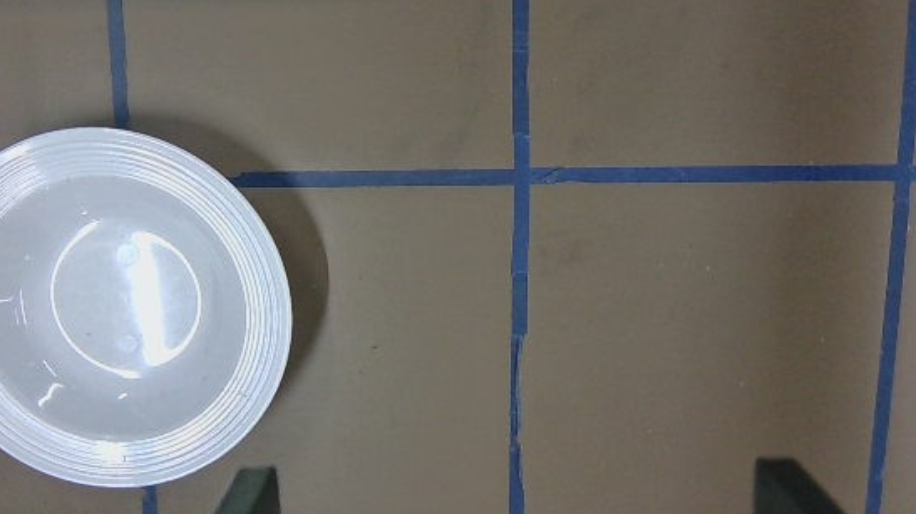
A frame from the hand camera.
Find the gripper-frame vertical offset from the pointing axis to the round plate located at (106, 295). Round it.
0.03 m down
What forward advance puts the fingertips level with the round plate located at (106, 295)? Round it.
0.33 m
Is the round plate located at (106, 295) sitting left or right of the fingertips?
Left
